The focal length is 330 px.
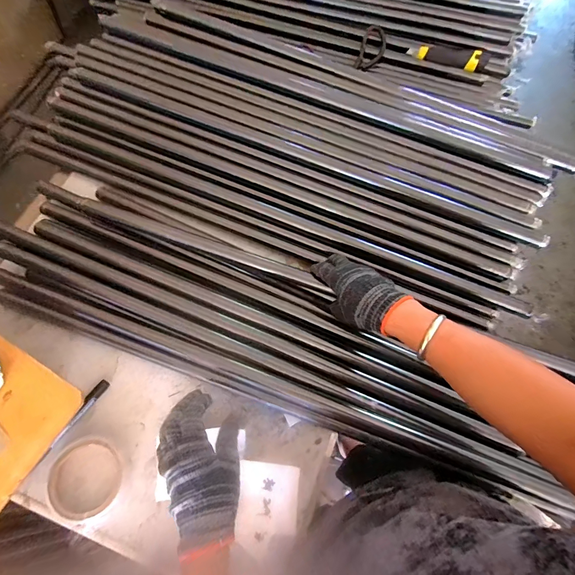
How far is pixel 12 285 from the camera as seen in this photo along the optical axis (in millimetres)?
486

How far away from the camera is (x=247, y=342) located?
1.526 feet

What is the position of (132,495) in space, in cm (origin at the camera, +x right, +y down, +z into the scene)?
(-20.3, 27.1, 42.9)

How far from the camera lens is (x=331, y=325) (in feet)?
1.58

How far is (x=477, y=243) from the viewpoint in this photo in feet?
1.76

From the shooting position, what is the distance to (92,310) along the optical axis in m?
0.48

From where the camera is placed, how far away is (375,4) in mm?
700

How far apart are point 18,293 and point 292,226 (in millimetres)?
427

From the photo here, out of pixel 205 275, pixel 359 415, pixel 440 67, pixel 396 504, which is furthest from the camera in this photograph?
pixel 440 67

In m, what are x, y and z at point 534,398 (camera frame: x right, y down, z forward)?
(0.223, 0.100, 0.297)

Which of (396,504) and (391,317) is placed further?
(391,317)

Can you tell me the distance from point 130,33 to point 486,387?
793 millimetres

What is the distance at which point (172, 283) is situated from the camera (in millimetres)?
482

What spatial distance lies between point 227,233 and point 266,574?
1.555 feet

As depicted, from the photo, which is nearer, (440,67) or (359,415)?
(359,415)

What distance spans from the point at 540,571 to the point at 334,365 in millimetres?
286

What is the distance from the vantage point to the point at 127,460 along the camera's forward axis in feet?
1.44

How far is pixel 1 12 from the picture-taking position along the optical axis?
1.39 m

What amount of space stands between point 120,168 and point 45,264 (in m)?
0.20

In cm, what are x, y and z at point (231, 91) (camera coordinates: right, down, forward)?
(-10.3, -35.9, 60.3)

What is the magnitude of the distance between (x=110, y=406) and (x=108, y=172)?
38.4cm

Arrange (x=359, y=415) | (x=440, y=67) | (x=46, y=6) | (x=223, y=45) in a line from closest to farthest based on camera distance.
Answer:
(x=359, y=415) < (x=223, y=45) < (x=440, y=67) < (x=46, y=6)
